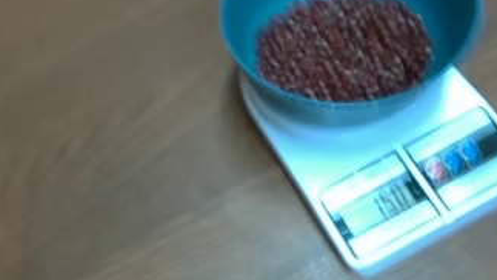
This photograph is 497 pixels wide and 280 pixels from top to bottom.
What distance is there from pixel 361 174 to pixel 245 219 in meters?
0.09

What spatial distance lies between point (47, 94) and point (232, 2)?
0.21 metres

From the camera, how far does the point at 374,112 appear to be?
0.33 m

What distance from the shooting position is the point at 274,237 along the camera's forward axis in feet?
1.24

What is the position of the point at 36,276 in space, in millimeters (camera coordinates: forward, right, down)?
(376, -169, 108)

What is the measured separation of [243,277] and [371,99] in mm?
158

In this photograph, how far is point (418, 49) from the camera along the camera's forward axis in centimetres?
38.6

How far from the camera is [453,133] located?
1.265ft

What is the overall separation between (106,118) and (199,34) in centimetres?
12.0

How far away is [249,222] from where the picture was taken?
15.18 inches

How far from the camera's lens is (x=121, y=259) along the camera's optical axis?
378 mm

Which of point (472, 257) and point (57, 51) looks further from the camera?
point (57, 51)

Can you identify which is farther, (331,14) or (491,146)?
(331,14)

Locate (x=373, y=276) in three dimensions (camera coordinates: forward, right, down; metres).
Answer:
(0.359, 0.087, 0.097)

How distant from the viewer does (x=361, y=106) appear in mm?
321

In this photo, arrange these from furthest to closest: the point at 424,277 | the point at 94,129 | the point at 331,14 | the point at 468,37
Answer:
the point at 94,129 → the point at 331,14 → the point at 424,277 → the point at 468,37

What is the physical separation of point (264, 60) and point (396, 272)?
0.604 feet

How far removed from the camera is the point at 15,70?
48.1 cm

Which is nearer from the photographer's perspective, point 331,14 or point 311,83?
point 311,83

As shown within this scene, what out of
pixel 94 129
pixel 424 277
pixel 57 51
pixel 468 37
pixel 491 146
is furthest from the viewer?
pixel 57 51

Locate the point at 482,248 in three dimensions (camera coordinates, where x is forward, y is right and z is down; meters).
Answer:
(0.364, 0.163, 0.077)

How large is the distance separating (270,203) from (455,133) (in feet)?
0.48

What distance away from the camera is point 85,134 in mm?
437
